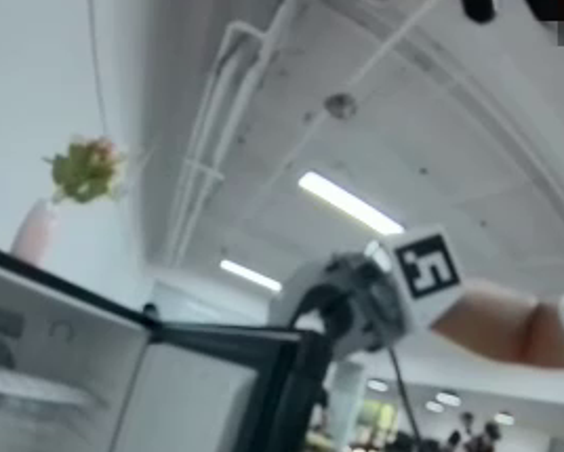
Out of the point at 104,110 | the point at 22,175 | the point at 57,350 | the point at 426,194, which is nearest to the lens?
the point at 57,350

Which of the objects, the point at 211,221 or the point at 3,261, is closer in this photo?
the point at 3,261

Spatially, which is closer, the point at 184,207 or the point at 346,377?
the point at 184,207

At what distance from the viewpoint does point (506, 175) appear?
276.1 cm

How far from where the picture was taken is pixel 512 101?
2.024 metres

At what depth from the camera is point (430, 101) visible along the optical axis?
2531 mm

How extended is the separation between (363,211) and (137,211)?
2.182 metres

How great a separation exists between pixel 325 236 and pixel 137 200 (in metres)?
2.622

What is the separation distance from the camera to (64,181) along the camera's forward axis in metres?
0.534

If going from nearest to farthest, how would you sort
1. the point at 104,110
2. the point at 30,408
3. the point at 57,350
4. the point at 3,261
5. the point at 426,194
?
the point at 3,261 → the point at 30,408 → the point at 57,350 → the point at 104,110 → the point at 426,194

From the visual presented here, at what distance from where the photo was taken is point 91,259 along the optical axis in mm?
2186

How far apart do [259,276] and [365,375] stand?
92.15 inches

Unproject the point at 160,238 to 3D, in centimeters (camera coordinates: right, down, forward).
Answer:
(-177.0, 12.4, 460.1)

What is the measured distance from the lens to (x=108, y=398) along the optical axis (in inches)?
18.16

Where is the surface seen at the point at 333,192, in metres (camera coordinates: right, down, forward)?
(0.430, -0.289, 2.781)

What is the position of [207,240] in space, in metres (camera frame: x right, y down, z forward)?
(-1.230, 0.213, 5.284)

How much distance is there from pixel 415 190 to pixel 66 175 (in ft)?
11.257

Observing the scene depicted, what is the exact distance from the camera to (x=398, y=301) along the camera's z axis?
273 millimetres

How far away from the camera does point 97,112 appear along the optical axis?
1467 millimetres

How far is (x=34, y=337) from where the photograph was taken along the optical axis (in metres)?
0.490

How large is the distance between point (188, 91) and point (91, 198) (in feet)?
8.350

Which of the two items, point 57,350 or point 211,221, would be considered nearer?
point 57,350

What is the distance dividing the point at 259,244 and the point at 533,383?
186.74 inches
